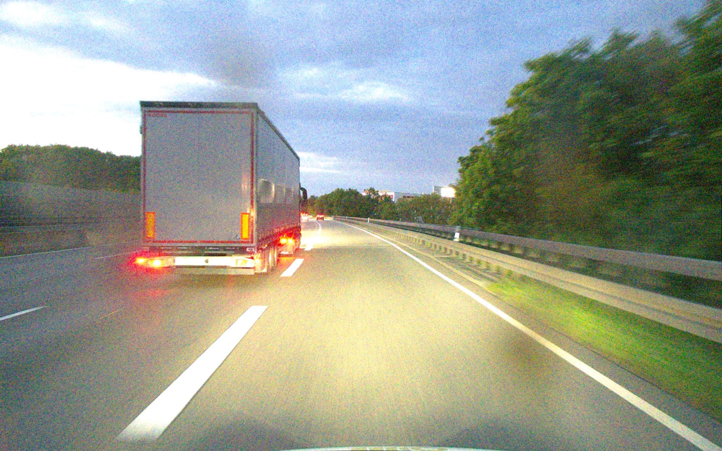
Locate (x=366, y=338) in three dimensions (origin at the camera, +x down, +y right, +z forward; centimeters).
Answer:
(145, 0, 796)

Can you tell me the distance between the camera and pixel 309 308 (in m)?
10.5

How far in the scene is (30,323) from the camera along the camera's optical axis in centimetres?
887

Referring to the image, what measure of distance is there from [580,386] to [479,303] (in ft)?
18.2

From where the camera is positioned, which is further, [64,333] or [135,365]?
[64,333]

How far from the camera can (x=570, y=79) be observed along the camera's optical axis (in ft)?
73.3

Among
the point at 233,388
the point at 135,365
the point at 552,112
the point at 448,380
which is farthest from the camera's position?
the point at 552,112

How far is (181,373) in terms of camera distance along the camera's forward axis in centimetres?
606

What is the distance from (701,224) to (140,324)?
1105 cm

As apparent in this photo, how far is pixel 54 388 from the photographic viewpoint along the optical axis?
18.1 feet

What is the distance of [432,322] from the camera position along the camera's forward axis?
9151mm

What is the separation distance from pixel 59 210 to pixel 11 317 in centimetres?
7802

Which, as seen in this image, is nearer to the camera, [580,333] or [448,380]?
[448,380]

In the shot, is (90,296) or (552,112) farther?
(552,112)

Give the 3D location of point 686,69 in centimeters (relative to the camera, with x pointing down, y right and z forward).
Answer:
(-440, 968, 1838)

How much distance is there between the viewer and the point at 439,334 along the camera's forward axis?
27.0 feet

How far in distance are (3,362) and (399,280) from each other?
32.7 ft

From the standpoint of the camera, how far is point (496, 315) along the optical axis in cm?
982

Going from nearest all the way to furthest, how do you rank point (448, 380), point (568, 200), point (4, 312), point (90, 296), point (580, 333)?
point (448, 380), point (580, 333), point (4, 312), point (90, 296), point (568, 200)

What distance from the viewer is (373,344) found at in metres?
7.50

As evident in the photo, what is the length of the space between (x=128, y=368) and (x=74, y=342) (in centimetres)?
181

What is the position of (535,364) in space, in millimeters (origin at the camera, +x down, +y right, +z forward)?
(1467, 1818, 6542)

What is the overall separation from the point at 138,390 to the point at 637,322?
6329 millimetres
